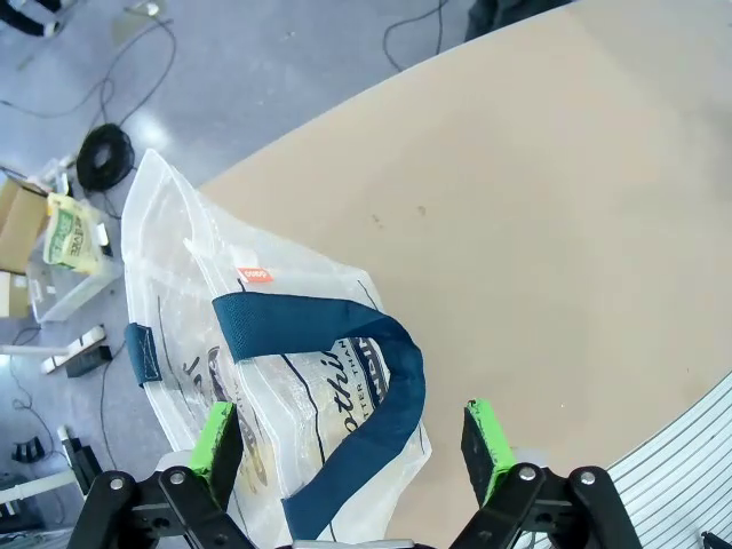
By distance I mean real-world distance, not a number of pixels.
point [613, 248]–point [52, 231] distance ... 162 cm
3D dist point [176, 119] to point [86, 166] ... 48 cm
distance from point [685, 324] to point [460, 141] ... 40 cm
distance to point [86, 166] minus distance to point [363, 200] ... 98 cm
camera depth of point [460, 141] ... 51 cm
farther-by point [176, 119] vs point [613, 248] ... 103 cm
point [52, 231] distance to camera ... 121 cm
